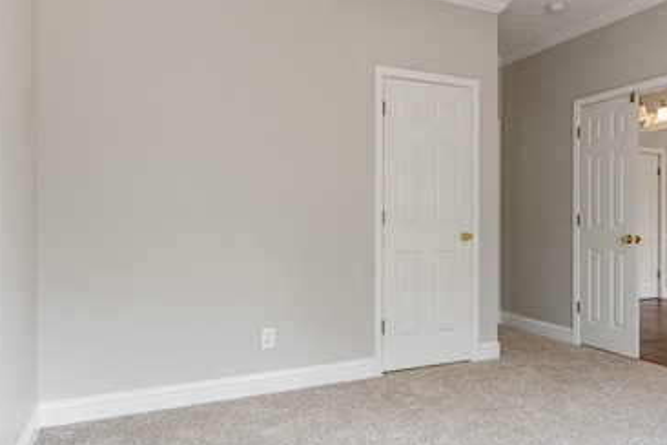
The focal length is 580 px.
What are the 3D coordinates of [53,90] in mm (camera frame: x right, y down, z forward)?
(-1395, -676, 3224)

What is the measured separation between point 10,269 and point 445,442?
77.6 inches

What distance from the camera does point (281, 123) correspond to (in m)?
3.69

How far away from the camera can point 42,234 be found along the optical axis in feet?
10.5

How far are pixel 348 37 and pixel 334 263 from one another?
1490mm

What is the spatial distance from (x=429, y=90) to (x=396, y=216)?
94cm

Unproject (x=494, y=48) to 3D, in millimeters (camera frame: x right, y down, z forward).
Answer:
(1237, -1333, 4300)

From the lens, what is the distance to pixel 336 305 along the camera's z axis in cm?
383

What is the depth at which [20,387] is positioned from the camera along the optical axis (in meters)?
2.72

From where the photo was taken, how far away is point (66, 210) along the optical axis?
3224 mm

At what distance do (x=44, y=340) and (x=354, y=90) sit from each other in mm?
2251

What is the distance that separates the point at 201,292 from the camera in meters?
3.50

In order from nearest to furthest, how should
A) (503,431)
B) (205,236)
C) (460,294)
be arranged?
1. (503,431)
2. (205,236)
3. (460,294)

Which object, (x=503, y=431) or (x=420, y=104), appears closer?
(x=503, y=431)

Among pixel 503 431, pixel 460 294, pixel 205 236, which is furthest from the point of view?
pixel 460 294

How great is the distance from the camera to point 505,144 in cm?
555

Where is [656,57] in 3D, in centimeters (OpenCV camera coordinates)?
(235, -120, 391)

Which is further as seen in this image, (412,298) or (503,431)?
(412,298)

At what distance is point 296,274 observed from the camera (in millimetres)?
3723

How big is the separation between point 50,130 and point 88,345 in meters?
1.12

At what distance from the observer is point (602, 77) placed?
4.40 meters

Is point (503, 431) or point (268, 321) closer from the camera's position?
point (503, 431)

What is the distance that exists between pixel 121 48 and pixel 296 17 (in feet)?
3.40
